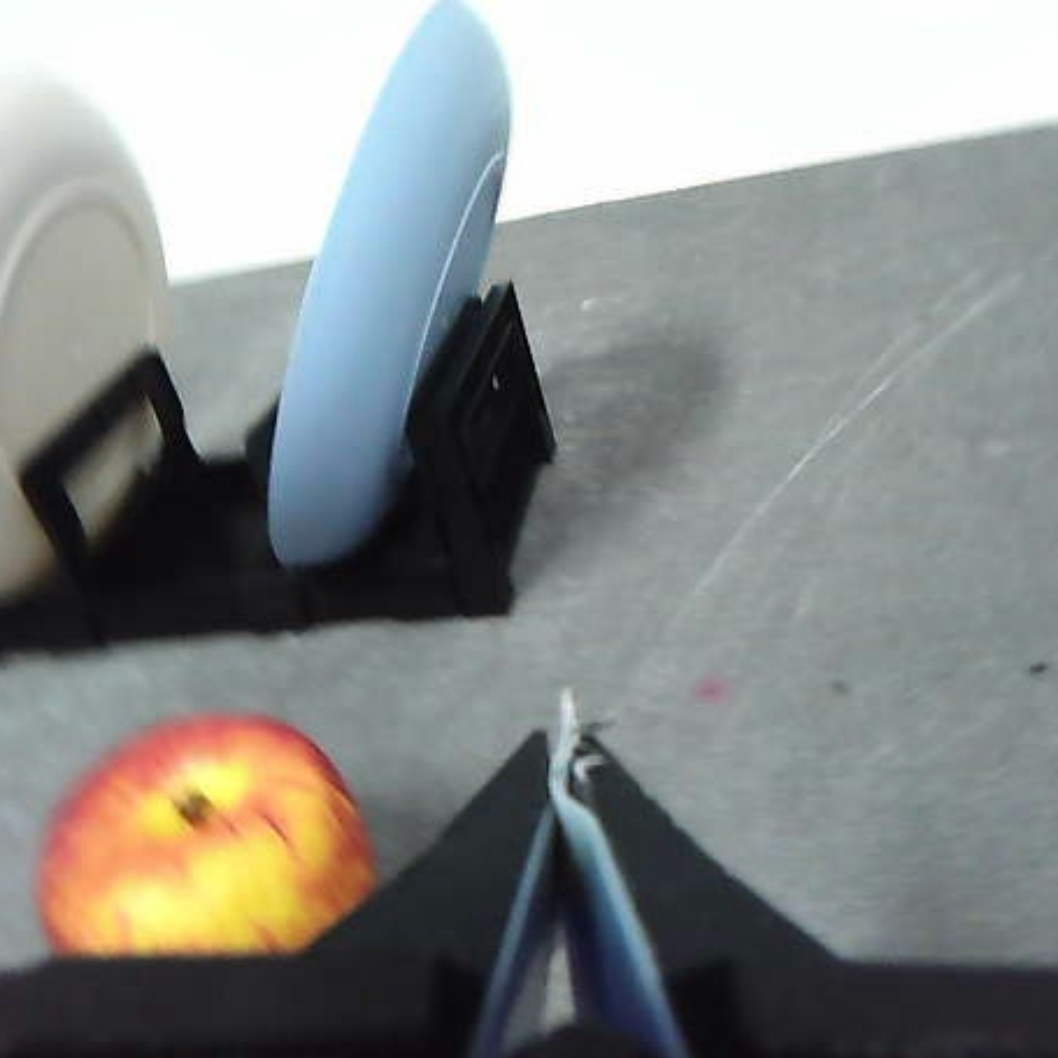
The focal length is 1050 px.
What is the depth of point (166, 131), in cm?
74.8
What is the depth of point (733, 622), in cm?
33.8
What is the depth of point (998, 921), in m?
0.23
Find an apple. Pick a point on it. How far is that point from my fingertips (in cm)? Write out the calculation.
Where the fingertips would meet: pixel (564, 756), depth ≈ 13.4 cm
Apple: pixel (203, 833), depth ≈ 22.4 cm
Forward = object depth - fingertip depth = 22.4 - 13.4 = 9.0 cm
Right of the fingertips ≈ -7.7 cm
Down from the fingertips ≈ 3.4 cm
Distance = √(forward² + right² + down²) = √(9.0² + (-7.7)² + 3.4²) = 12.3 cm
